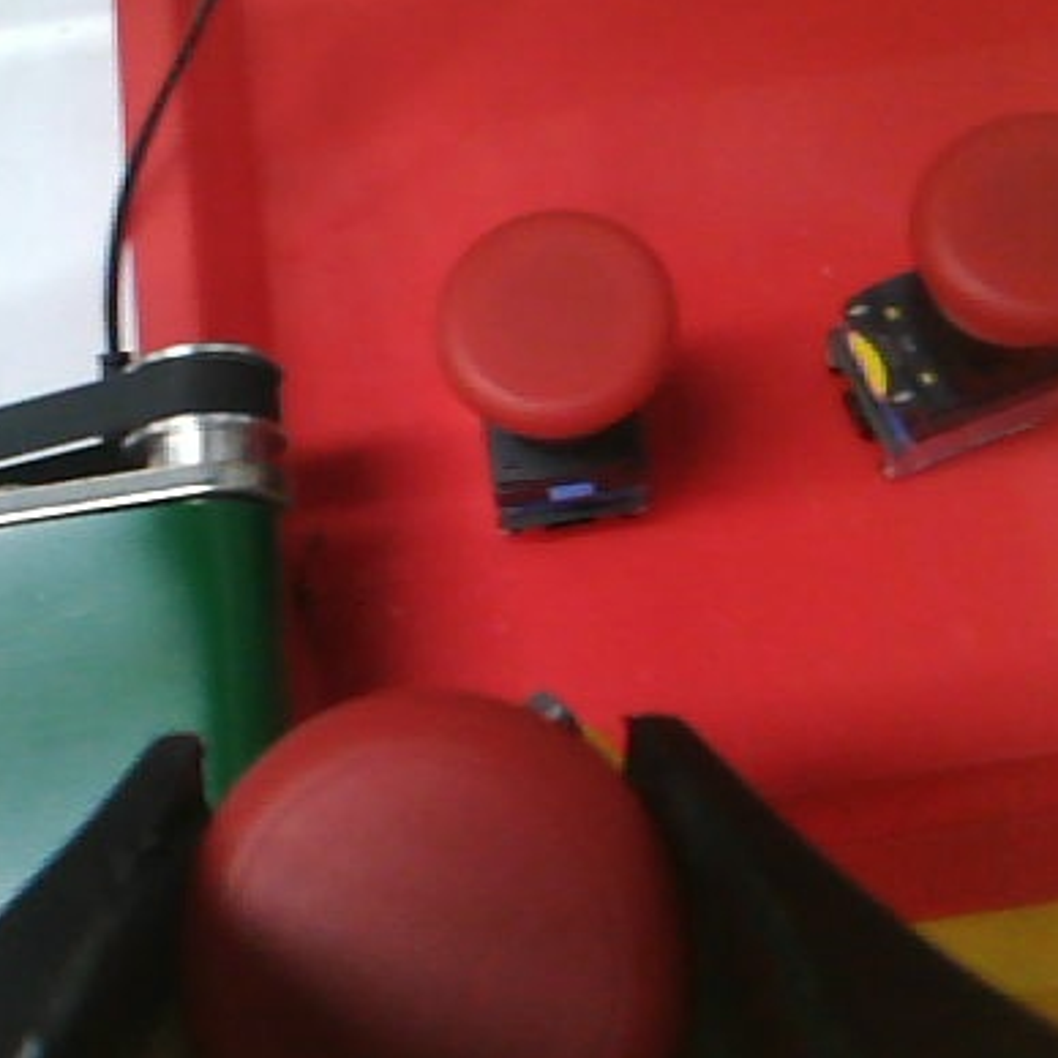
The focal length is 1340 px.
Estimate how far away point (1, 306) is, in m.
0.309
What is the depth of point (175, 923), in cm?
9.2
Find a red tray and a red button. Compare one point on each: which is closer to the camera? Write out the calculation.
Red tray: at (721, 47), depth: about 30.7 cm
Red button: at (557, 306), depth: about 21.1 cm
Comparison: 21.1 < 30.7
Answer: red button
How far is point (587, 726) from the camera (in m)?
0.263
